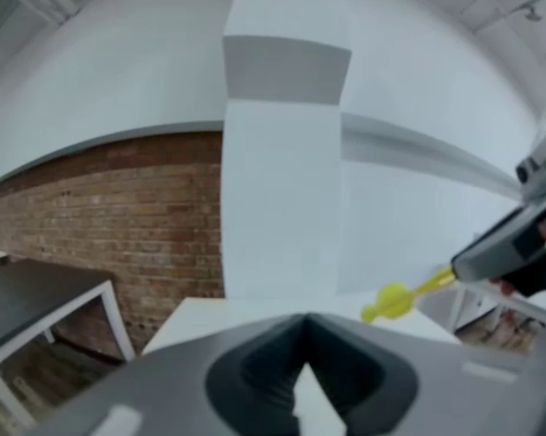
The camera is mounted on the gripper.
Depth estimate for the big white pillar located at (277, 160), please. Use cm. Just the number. 56.8
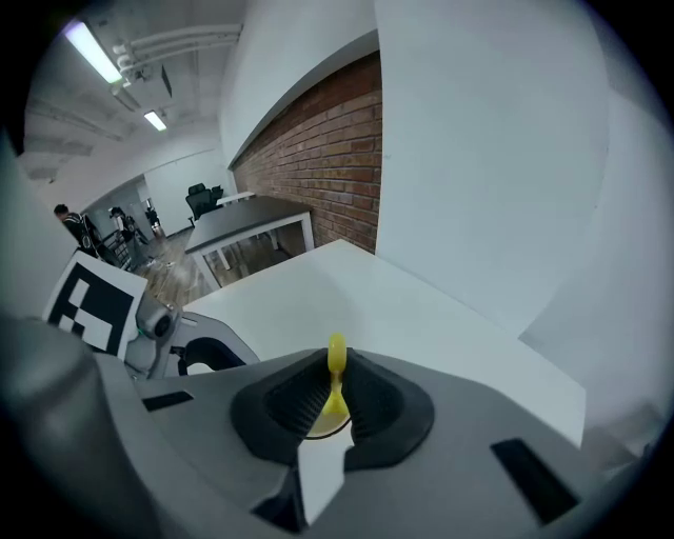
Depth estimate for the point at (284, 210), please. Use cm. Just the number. 99.5
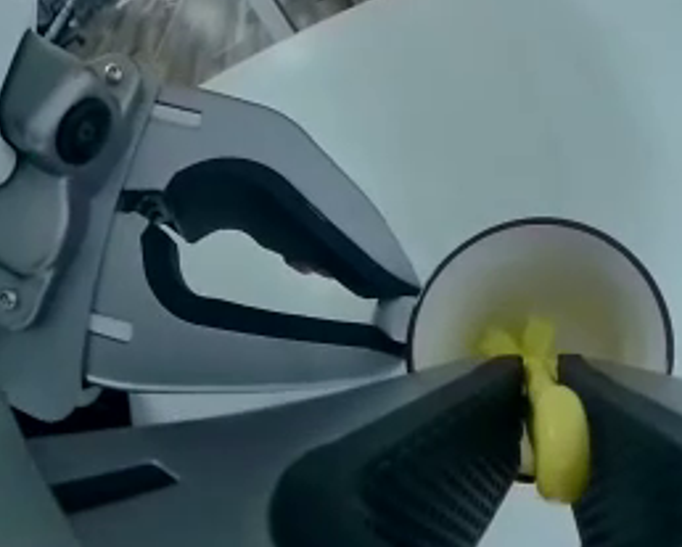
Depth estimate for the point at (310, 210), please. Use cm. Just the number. 14.3
